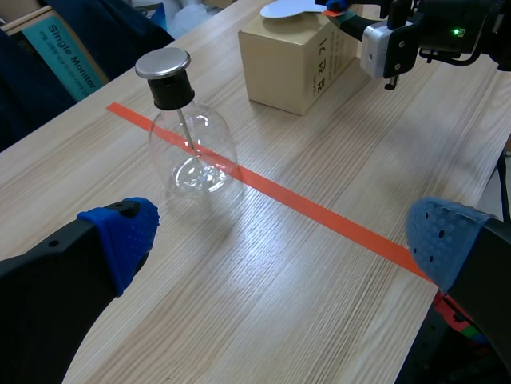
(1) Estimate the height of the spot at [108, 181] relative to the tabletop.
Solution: 0.0 centimetres.
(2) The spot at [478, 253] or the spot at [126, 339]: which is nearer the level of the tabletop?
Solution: The spot at [126, 339].
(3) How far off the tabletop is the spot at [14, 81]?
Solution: 5.0 centimetres.
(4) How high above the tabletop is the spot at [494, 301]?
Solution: 20.6 centimetres.
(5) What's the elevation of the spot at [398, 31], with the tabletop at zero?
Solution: 15.7 centimetres.
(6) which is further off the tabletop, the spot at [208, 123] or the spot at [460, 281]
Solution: The spot at [460, 281].
